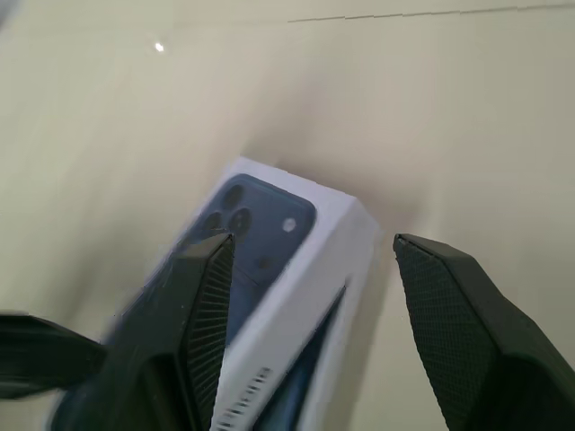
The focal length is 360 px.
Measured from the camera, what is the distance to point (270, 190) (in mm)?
178

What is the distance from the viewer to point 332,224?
5.97 inches

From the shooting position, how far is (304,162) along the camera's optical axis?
7.78 inches

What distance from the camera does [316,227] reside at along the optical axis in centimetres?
15.4

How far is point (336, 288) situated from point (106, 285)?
0.546ft

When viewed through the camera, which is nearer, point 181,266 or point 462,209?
point 181,266

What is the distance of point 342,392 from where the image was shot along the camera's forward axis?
14.3cm

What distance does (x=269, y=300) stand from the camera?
14.5 centimetres

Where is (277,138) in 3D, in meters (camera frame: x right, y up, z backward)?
(-0.003, 0.047, -0.218)

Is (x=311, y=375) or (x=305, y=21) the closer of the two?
(x=311, y=375)

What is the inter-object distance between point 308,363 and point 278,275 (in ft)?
0.134

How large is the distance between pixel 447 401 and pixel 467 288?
24mm

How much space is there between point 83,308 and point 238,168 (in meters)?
0.152

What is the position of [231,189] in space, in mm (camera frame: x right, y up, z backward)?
(-28, 14, -192)

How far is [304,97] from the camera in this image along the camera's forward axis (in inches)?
8.77

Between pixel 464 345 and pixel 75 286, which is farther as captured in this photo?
pixel 75 286

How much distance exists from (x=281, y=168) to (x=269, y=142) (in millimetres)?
25

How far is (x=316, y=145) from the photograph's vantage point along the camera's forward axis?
20.0 cm

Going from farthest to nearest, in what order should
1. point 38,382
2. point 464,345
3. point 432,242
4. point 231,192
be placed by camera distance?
point 231,192 → point 38,382 → point 432,242 → point 464,345

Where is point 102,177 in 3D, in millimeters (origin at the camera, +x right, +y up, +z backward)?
(-149, 31, -291)

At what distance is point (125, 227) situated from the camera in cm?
25.3

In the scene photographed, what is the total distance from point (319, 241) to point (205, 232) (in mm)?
65

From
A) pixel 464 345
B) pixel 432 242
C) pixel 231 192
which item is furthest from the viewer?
pixel 231 192
